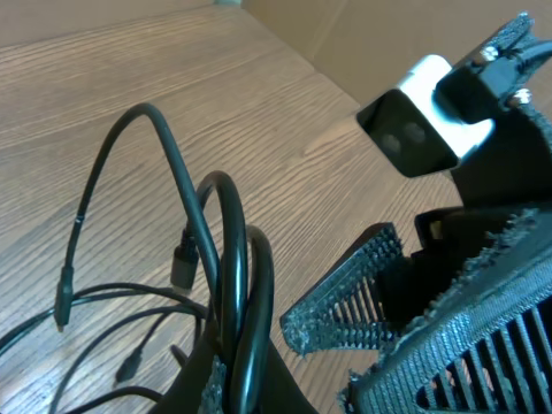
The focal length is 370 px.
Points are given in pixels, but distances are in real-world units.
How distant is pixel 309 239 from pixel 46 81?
415 millimetres

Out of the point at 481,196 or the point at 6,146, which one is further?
the point at 6,146

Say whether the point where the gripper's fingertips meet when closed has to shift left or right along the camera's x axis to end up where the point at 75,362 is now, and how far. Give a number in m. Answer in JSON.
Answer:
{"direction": "left", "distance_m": 0.167}

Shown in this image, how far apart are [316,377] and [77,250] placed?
28.9 cm

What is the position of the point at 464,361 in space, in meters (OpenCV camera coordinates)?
(0.049, 0.041, 0.103)

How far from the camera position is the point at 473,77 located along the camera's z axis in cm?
13.8

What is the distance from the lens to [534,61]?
0.14m

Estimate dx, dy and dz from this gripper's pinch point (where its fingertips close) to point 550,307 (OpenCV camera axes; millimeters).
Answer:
(82, -7, 11)

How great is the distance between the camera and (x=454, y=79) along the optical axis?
0.460ft

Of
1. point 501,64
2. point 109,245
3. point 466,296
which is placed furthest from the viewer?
point 109,245

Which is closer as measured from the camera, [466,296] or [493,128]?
[466,296]

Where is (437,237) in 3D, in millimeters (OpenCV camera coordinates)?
(76, 15, 185)

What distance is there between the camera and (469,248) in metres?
0.16

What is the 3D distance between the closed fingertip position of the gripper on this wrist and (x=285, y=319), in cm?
8.6

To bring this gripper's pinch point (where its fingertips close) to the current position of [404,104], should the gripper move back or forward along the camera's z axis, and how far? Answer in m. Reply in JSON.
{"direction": "forward", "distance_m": 0.055}

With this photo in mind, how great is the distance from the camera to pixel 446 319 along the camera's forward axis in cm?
10.1

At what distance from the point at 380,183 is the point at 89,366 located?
0.53m

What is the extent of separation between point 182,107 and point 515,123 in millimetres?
489

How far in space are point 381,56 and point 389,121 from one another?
0.65 metres

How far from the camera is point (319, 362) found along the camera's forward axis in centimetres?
42.2

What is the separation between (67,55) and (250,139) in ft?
0.97

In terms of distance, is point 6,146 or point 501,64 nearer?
point 501,64

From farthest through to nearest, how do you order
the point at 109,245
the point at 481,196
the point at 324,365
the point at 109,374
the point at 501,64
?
1. the point at 324,365
2. the point at 109,245
3. the point at 109,374
4. the point at 481,196
5. the point at 501,64

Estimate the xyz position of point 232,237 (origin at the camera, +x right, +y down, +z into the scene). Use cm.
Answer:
(-1.0, 0.7, 8.6)

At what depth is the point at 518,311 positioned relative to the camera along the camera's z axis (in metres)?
0.10

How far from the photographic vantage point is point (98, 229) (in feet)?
1.28

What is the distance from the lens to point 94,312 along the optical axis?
34.3 centimetres
